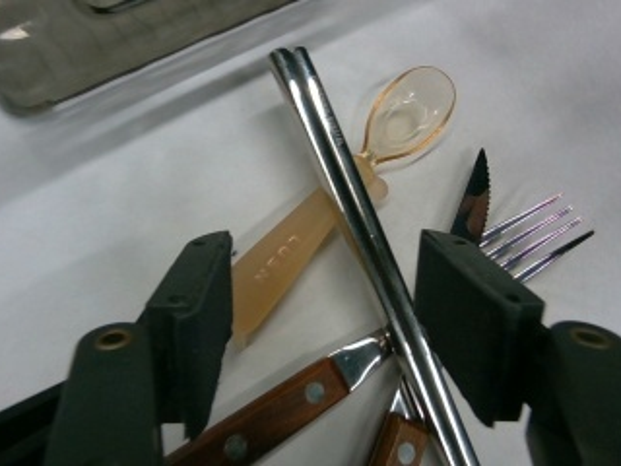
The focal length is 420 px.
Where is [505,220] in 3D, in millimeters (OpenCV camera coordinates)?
(79, -5, 173)

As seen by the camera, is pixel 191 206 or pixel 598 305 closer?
pixel 191 206

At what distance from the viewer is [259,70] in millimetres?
171

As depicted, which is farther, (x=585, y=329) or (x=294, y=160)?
(x=294, y=160)

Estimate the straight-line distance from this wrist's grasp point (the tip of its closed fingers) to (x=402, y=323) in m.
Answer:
0.036

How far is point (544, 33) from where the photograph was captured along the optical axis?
0.715ft

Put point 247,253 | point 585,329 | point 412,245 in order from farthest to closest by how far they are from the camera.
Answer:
point 412,245 > point 247,253 > point 585,329

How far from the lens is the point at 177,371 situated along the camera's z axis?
0.066m

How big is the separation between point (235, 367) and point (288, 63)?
10.3cm

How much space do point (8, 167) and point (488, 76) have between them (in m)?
0.200

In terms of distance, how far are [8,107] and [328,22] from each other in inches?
5.20

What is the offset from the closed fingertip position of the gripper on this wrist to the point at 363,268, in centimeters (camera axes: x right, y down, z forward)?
(1.2, 0.4, 2.2)

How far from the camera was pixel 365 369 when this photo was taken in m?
0.134

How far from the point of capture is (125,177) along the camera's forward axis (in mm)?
143

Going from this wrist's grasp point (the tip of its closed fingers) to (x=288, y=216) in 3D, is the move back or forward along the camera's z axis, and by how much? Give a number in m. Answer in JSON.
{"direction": "forward", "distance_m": 0.026}

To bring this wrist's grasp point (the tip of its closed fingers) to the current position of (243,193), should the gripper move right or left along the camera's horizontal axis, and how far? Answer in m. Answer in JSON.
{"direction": "left", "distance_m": 0.029}

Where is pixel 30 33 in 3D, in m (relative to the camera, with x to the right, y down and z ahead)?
(-0.079, -0.056, 0.115)

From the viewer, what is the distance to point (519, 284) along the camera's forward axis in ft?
0.253

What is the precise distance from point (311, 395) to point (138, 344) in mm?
74

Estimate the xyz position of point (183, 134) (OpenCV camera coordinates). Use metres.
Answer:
(-0.047, -0.036, 0.153)

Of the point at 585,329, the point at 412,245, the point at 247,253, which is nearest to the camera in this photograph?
the point at 585,329

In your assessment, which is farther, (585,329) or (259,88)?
(259,88)

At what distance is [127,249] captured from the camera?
0.135 m

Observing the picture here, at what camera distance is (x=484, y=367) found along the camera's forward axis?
77 mm

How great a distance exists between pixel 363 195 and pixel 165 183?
6.9cm

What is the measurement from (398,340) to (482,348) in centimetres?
5.7

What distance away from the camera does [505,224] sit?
0.566 feet
